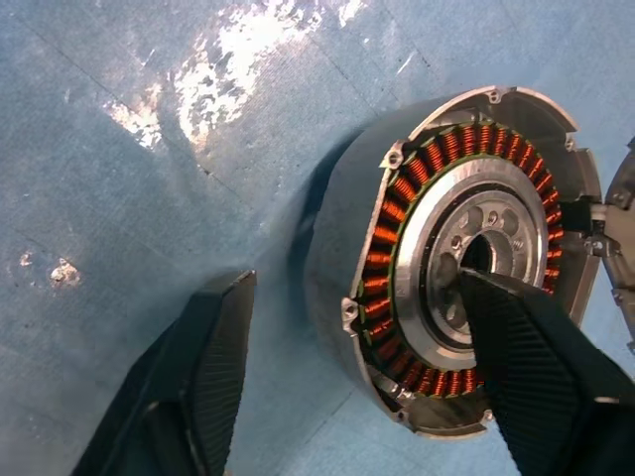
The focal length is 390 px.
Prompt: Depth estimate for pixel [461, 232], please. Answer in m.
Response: 0.108 m.

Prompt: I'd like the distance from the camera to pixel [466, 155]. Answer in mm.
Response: 105 mm.

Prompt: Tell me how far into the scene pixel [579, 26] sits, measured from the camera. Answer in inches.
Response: 6.7 in.

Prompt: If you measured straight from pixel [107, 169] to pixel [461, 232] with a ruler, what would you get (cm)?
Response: 9.3 cm.

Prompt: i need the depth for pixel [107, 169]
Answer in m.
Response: 0.094 m.

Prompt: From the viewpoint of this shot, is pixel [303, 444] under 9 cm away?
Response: No.

